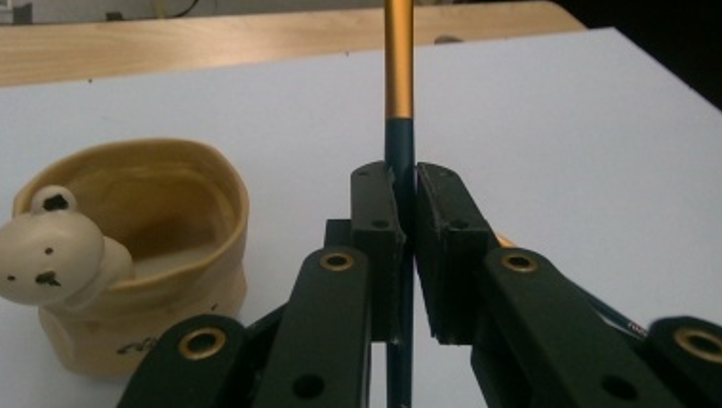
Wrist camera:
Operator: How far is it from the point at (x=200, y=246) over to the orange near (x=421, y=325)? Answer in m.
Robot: This image doesn't seem to have an orange in it.
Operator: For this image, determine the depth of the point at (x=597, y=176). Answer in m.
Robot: 0.344 m.
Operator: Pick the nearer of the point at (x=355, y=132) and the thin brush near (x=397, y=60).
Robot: The thin brush near (x=397, y=60).
